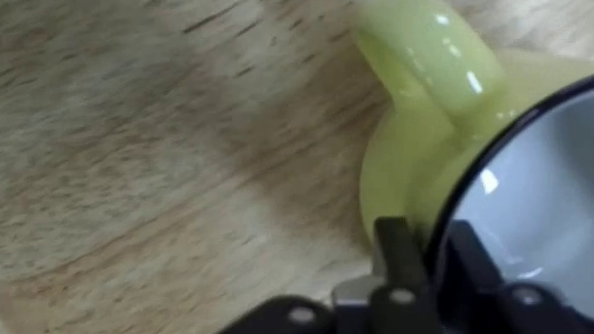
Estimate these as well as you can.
Query: distance point x=259, y=310 and point x=437, y=103
Give it in inches. Round it. Just the number.
Result: 3
Query: Check the photo: how much farther is point x=122, y=79 than point x=259, y=310, in inches? Round it. Just the number.
Result: 4
Query: What's the depth of point x=135, y=252 in this frame, in inches? Round it. Just the number.
Result: 9
Query: Range to point x=19, y=91, in inches? Round it. Just the number.
Result: 8
Query: How far is point x=122, y=79 away from point x=135, y=252, in inches? Round it. Just the number.
Result: 2
Query: Need depth of point x=92, y=14 from the camera. Give it in inches. Round it. Just the number.
Result: 8
Query: From this vantage point, how far off is point x=437, y=103, in inches? Round it. Just the number.
Result: 7
